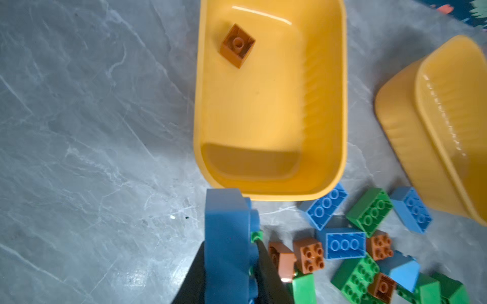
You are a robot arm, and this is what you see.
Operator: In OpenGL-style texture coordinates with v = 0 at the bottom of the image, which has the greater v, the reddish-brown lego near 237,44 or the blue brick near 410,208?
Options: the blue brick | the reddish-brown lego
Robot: the reddish-brown lego
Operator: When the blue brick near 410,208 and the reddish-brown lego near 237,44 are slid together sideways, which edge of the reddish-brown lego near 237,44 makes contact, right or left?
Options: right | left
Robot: right
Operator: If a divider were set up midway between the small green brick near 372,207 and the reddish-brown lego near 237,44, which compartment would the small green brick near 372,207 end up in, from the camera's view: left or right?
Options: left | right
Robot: right
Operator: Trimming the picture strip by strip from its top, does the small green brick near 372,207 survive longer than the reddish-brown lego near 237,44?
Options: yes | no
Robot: yes
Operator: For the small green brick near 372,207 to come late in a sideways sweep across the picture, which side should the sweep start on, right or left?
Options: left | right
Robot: left
